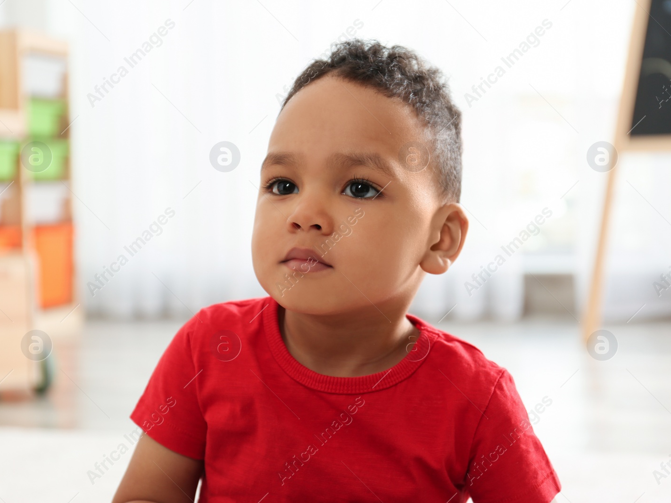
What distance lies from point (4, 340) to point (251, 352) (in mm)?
1239

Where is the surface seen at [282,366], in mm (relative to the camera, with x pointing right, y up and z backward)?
(-58, -126, -761)

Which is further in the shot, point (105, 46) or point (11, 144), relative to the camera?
point (105, 46)

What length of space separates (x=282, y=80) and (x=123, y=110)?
705 mm

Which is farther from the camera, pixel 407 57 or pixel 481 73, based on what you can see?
pixel 481 73

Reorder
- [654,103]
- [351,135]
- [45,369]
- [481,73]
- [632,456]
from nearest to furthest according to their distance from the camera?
1. [351,135]
2. [632,456]
3. [45,369]
4. [654,103]
5. [481,73]

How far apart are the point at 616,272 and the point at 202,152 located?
1743mm

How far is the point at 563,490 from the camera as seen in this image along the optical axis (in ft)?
3.92

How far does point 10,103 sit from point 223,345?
1.97 meters

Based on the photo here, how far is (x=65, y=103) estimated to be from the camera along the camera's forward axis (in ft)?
9.01

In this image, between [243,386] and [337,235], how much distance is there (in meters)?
0.21

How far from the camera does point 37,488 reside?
3.87 feet

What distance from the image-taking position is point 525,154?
9.45 feet

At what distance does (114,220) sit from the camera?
2.99m

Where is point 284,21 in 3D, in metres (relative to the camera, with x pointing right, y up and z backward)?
(-0.20, 0.92, -2.79)

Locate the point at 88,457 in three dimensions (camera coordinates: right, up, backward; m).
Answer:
(-0.47, -0.39, -1.31)

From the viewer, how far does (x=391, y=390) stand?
74 cm

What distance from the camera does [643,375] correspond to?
6.70 feet

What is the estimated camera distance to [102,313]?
302cm

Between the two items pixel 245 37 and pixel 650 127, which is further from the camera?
pixel 245 37

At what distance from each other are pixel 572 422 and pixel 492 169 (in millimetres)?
1308

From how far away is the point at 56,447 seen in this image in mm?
1356

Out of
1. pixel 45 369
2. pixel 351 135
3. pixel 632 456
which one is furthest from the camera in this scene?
pixel 45 369
